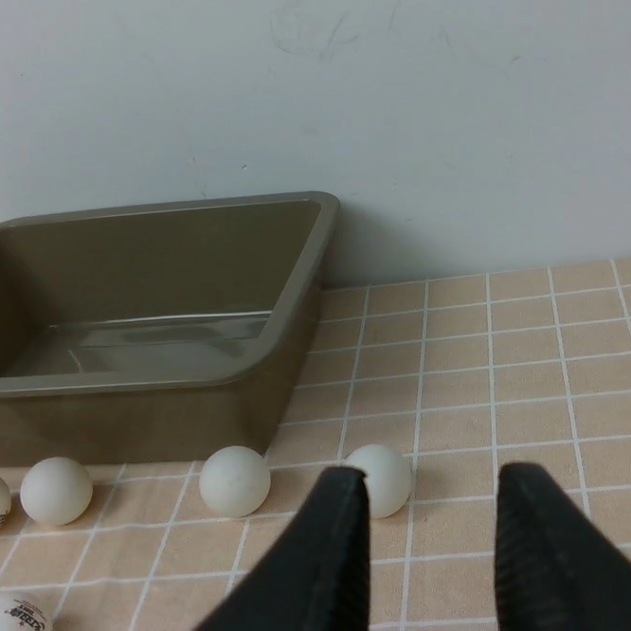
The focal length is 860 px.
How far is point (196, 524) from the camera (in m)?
0.500
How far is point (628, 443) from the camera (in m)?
0.492
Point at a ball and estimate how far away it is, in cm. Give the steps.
Pixel: (233, 482)
Opposite edges: (199, 481), (270, 481)
Apparent size = 270 - 199 = 71 px
True size ≈ 3.9 cm
Distance from the camera = focal length · true size / apparent size = 860 · 3.9 / 71 = 47.2 cm
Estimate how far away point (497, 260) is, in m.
0.676
